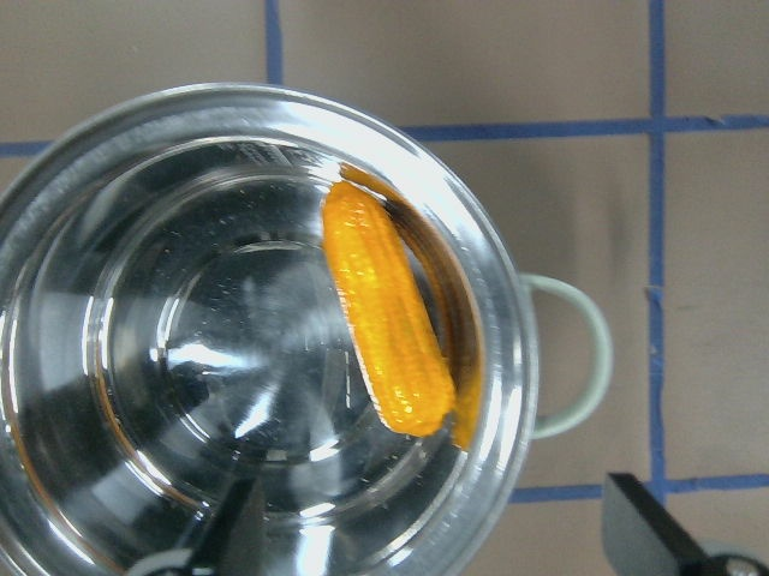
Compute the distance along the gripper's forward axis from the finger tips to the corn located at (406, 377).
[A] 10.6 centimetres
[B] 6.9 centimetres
A
